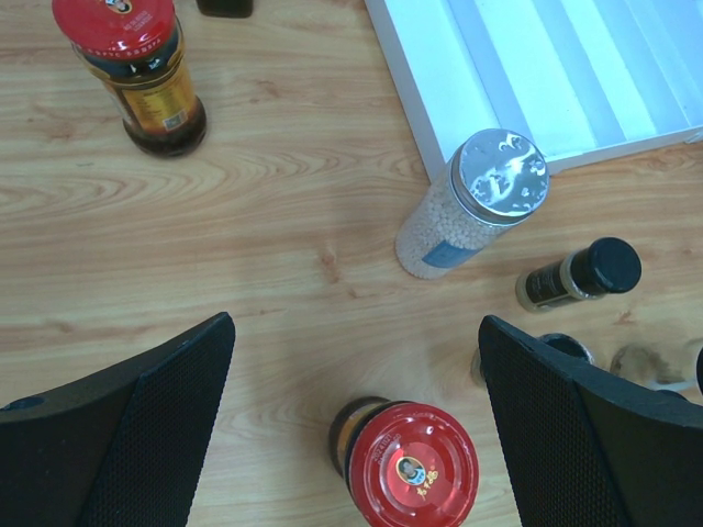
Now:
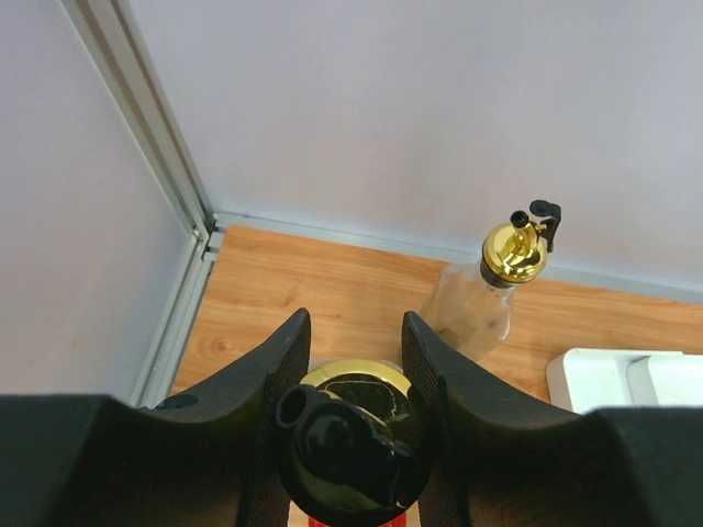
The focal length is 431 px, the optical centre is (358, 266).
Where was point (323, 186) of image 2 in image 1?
out of view
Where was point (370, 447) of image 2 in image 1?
moved
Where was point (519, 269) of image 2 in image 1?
out of view
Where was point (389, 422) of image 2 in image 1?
moved
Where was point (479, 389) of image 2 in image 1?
on the gripper
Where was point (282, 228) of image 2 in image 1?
out of view
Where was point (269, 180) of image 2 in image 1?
out of view
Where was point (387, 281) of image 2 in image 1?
out of view
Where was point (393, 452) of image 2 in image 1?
moved
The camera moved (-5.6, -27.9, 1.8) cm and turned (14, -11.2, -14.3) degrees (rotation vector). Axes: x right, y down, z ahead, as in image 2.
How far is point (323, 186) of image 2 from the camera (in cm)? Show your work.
Match in image 1: out of view, so can't triangulate
Depth by eye ~ 47.6 cm
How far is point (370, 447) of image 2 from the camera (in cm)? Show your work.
Match in image 1: it moved, so can't triangulate
Depth by eye ~ 8.4 cm
